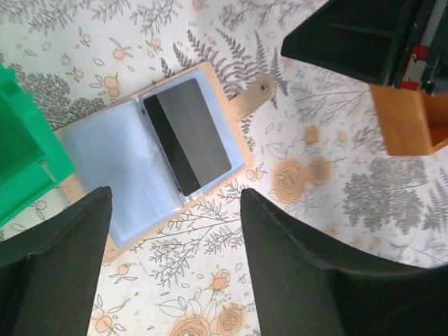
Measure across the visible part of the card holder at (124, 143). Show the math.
Physical size ≈ 10.0 cm
Edges: (142, 91), (203, 197)
Size in pixels = √((203 - 142)² + (197 - 91)²) = 122 px
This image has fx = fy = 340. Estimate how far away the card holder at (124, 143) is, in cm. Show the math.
Distance = focal length × physical size / size in pixels = 340 × 10.0 / 122 = 27.9 cm
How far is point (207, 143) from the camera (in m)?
0.289
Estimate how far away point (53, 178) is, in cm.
21.4
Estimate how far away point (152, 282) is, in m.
0.275
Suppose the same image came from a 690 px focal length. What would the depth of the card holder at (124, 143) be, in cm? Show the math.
Distance = focal length × physical size / size in pixels = 690 × 10.0 / 122 = 56.6 cm
